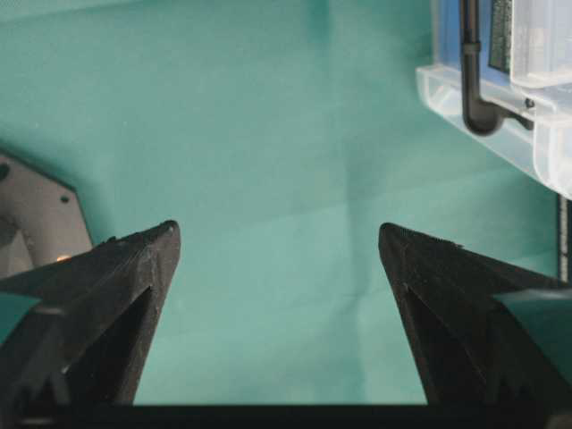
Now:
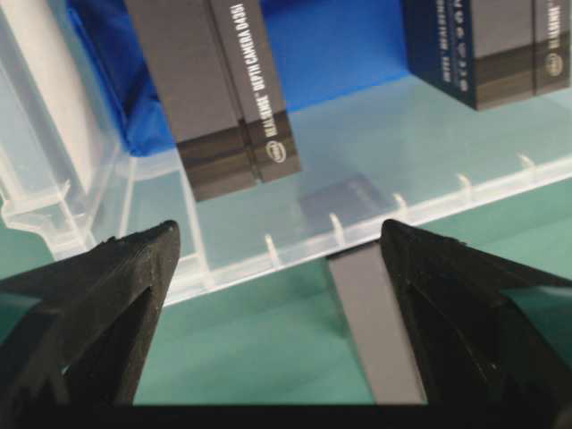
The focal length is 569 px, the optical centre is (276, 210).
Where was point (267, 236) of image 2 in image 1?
out of view
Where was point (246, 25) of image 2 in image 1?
out of view
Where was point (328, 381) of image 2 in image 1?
hidden
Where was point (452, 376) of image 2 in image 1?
on the gripper
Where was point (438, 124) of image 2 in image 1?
out of view
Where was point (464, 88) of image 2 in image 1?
out of view
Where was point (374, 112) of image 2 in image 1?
out of view
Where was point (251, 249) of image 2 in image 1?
out of view
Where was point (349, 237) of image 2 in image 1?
out of view
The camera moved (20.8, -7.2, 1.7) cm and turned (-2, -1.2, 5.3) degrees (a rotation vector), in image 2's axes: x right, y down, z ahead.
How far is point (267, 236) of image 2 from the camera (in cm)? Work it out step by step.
Match in image 1: out of view, so can't triangulate
Estimated depth ≈ 25.3 cm
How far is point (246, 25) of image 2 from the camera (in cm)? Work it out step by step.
Match in image 1: out of view, so can't triangulate
Estimated depth ≈ 24.5 cm
